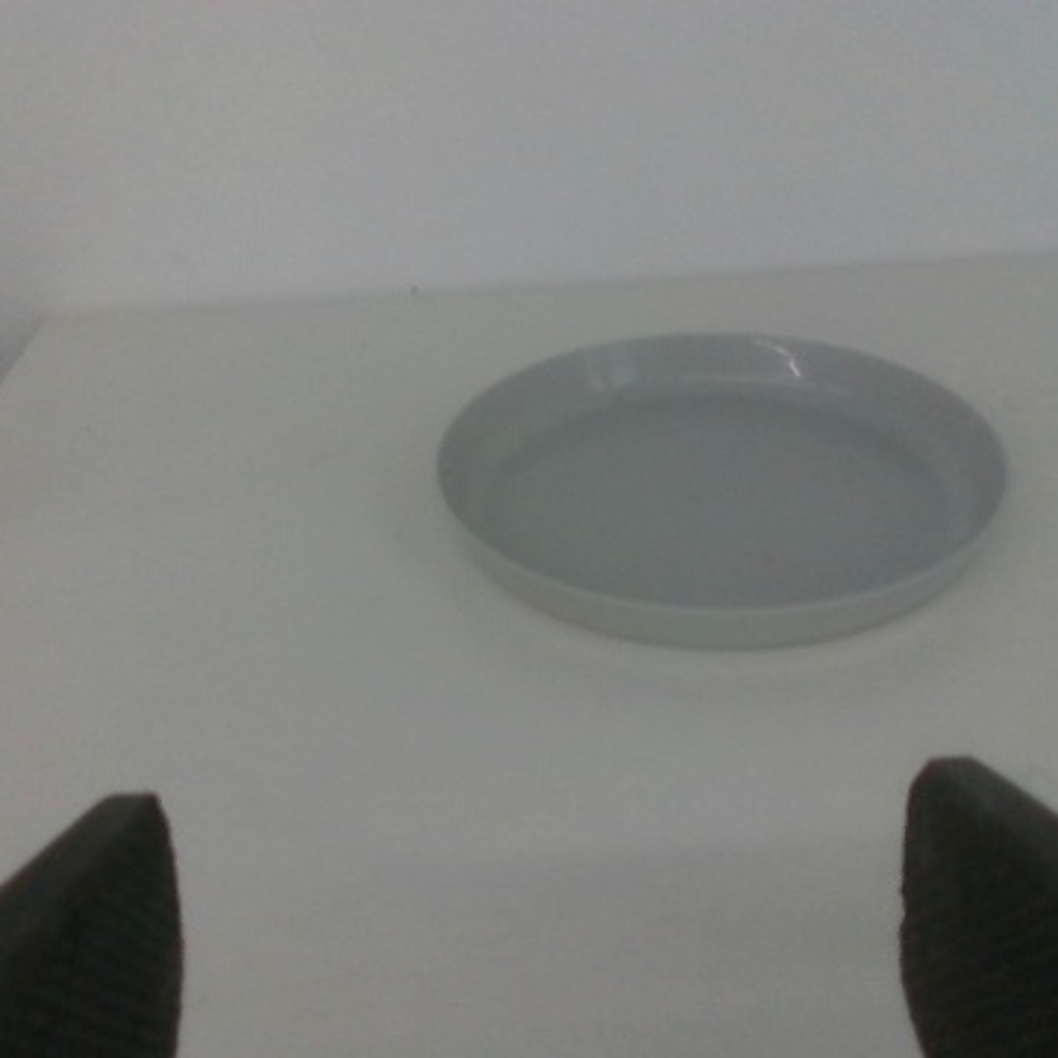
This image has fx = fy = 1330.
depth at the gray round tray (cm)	45.9
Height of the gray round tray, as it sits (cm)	1.9
